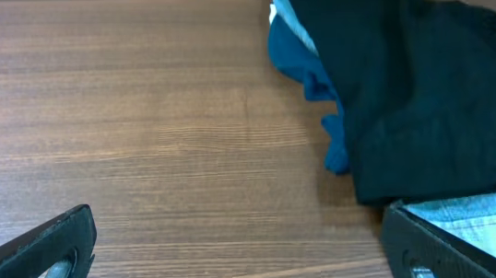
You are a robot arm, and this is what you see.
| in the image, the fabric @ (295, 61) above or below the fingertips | above |
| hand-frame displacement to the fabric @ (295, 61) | 2.6 inches right, then 1.3 inches down, then 12.3 inches forward |
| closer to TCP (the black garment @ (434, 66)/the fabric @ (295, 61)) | black garment |
